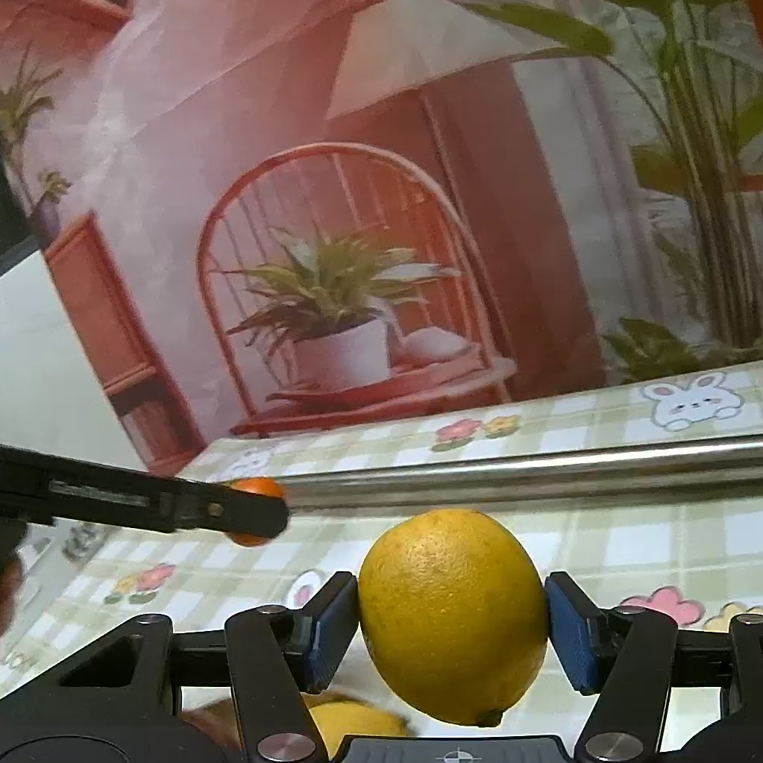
Hey, how wide's the lemon?
Options: 66 mm | 45 mm
Answer:
45 mm
